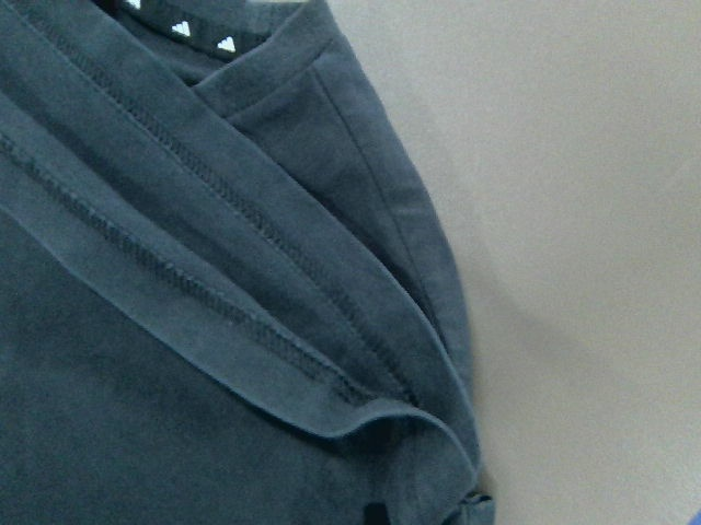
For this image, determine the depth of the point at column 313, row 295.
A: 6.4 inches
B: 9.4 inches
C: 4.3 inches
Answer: A
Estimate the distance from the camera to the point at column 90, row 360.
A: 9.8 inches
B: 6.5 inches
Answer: B
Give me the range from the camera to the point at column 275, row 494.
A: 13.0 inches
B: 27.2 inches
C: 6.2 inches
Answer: C
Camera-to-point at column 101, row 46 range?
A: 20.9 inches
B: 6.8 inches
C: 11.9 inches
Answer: B
